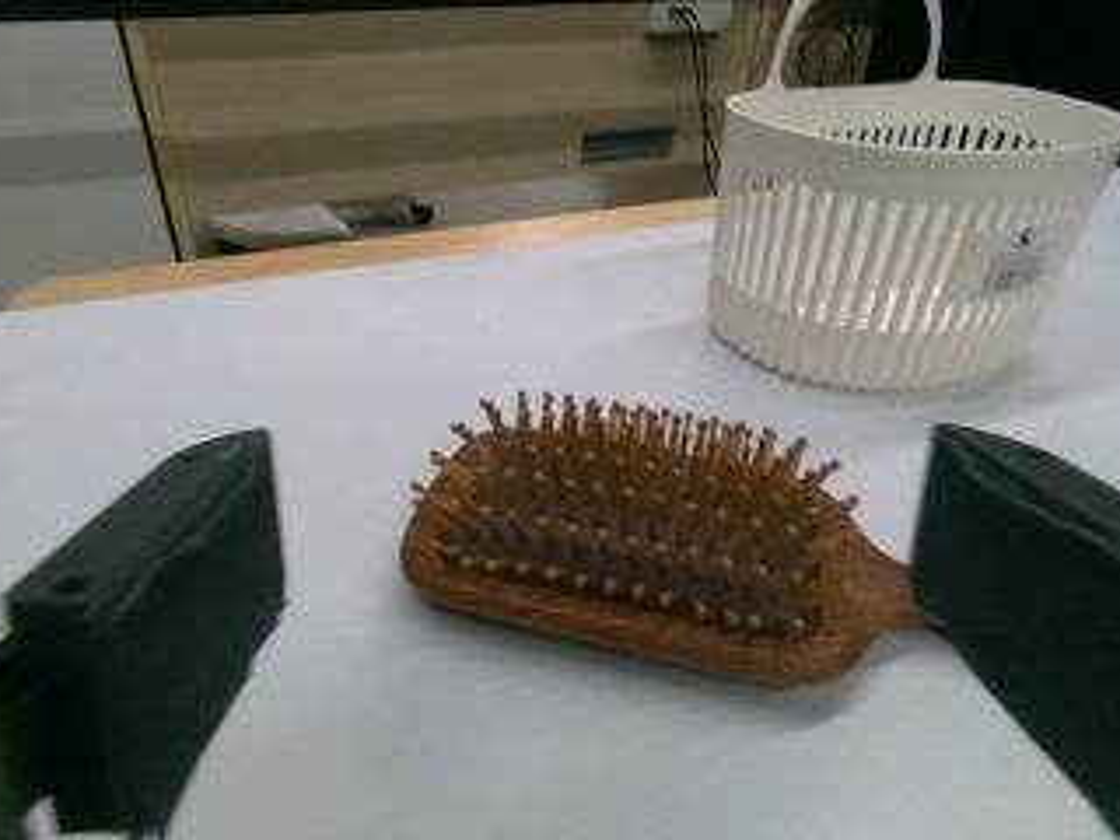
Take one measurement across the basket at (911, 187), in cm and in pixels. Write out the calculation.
Actual span ≈ 14.7 cm
Opposite edges: (725, 120), (1054, 284)
Apparent span = √((1054 - 725)² + (284 - 120)²) = 368 px
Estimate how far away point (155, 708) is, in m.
0.065
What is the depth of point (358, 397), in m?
0.313
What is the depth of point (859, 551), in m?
0.222
